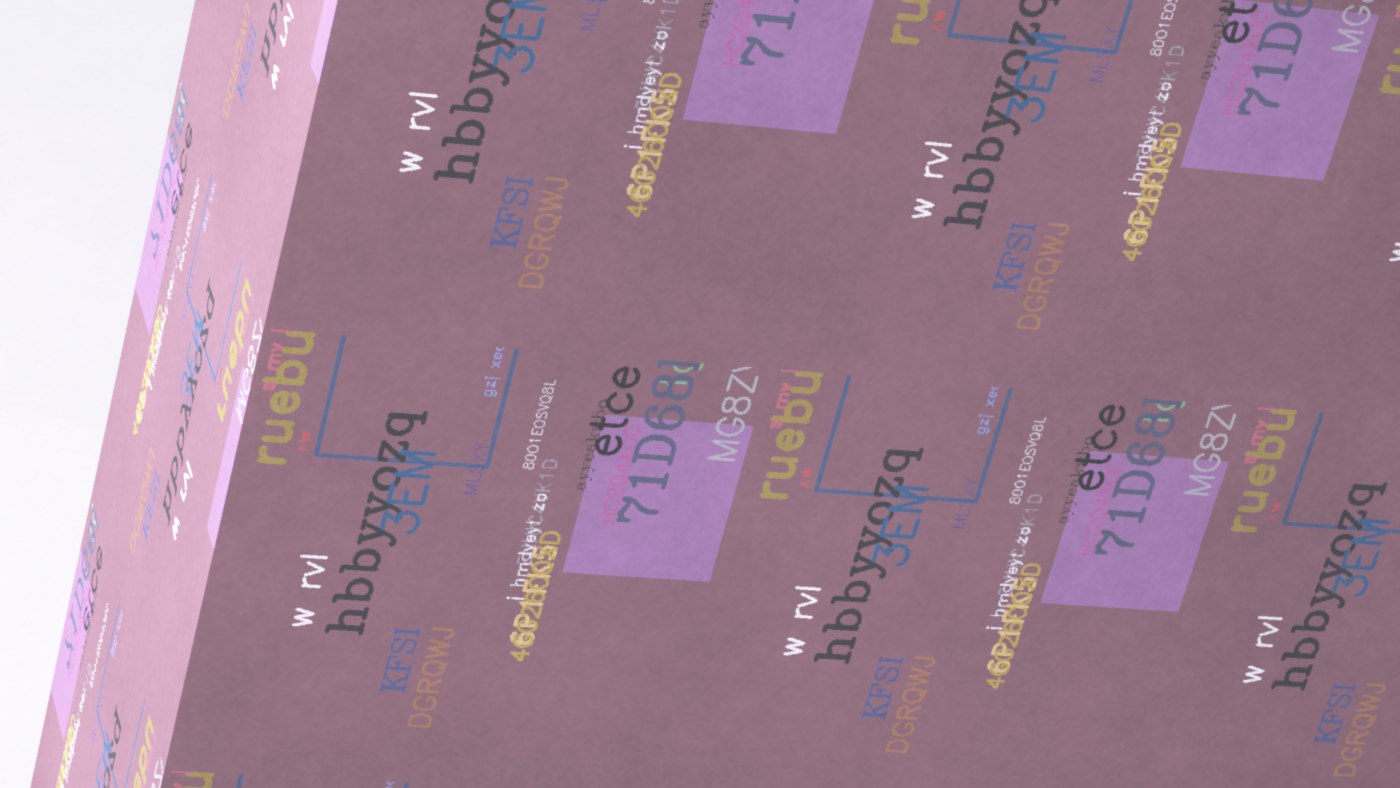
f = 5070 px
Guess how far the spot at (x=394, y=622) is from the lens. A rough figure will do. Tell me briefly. About 24 in.
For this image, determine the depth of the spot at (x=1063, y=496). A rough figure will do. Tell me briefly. The spot at (x=1063, y=496) sits about 24 in away.
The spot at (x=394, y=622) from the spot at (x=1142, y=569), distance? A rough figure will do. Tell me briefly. They're about 4 in apart.
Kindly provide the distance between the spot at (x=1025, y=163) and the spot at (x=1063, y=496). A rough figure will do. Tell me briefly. My estimate is 2 in.
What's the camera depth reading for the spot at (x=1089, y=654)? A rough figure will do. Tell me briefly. The camera is 25 in from the spot at (x=1089, y=654).
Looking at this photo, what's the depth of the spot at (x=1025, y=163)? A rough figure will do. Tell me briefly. The depth is 23 in.
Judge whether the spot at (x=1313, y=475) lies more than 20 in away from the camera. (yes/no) Yes
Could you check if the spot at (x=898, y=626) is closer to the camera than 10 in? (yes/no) No
